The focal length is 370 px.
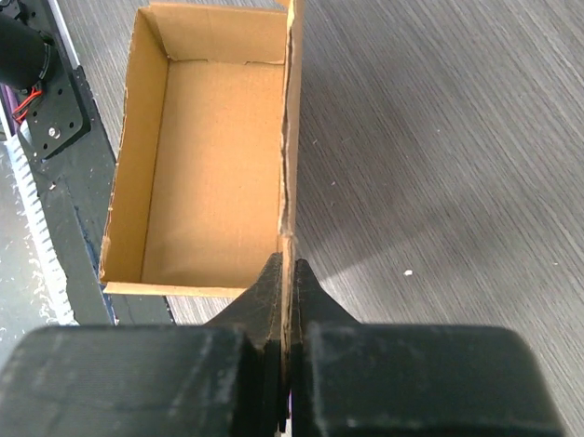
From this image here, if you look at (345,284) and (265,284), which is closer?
(265,284)

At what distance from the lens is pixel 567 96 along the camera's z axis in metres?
0.212

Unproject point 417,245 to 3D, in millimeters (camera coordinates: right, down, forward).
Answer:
(83, 18, 239)

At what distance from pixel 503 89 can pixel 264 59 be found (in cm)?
16.2

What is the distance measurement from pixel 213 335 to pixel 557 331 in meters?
0.243

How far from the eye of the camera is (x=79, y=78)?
14.30 inches

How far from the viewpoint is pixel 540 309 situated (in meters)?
0.211

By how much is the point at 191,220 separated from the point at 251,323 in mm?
183

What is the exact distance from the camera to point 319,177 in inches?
10.49

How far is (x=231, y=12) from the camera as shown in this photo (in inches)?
8.98

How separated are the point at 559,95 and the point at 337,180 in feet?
0.470

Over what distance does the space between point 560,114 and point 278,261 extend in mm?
198

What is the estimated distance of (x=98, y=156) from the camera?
349 millimetres

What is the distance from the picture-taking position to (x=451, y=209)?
0.232m

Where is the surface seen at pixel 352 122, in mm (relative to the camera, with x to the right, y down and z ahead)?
(43, -69, 259)

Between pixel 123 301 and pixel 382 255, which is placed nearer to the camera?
pixel 382 255

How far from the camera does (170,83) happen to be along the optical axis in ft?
0.883

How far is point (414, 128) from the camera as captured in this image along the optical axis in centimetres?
24.4

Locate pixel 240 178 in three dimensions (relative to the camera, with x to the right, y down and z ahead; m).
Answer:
(-0.036, -0.028, 0.258)

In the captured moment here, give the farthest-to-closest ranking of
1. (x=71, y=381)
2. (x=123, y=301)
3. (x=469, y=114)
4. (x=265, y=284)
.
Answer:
(x=123, y=301) > (x=469, y=114) > (x=265, y=284) > (x=71, y=381)

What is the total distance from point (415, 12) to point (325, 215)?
0.500 ft

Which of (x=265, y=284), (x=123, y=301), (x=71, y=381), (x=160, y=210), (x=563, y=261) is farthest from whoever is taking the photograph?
(x=123, y=301)

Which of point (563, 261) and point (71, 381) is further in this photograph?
point (563, 261)
